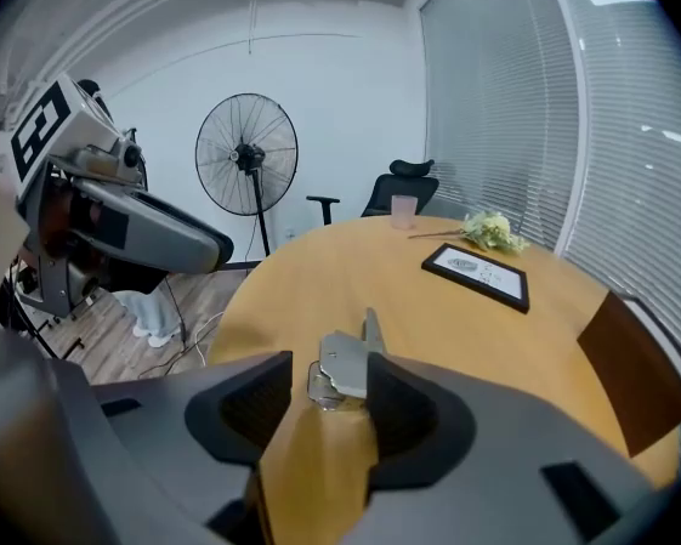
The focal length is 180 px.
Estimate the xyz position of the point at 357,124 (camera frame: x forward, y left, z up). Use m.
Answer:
(1.145, -0.144, 1.110)

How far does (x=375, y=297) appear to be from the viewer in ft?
0.861

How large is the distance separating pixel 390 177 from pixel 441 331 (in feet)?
4.278

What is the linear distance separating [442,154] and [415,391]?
1417 millimetres

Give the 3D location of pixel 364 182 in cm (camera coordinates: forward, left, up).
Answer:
(137.5, -20.2, 71.9)

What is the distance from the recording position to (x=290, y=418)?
0.123 m

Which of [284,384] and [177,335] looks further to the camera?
[177,335]

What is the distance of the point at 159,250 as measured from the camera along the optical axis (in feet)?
0.235

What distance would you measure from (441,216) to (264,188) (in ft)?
4.020

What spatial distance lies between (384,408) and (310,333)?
0.130 metres

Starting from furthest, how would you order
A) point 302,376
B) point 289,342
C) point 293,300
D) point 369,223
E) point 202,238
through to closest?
point 369,223 > point 293,300 > point 289,342 > point 302,376 > point 202,238

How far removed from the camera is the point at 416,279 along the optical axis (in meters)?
0.304

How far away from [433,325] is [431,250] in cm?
24.5

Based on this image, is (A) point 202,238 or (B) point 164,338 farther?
(B) point 164,338

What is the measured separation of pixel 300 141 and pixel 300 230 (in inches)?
29.23

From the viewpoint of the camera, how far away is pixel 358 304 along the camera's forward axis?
25.0 centimetres

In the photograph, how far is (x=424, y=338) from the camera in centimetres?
20.0

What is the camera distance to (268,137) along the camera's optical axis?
0.911 metres

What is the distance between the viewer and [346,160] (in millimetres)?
1287

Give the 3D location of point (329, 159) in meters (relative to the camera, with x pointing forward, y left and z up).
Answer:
(1.281, 0.076, 0.878)

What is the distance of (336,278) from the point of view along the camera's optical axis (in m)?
0.305

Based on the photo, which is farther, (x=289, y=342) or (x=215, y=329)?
(x=215, y=329)

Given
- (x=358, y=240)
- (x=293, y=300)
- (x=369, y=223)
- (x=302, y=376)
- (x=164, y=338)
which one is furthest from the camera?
(x=164, y=338)
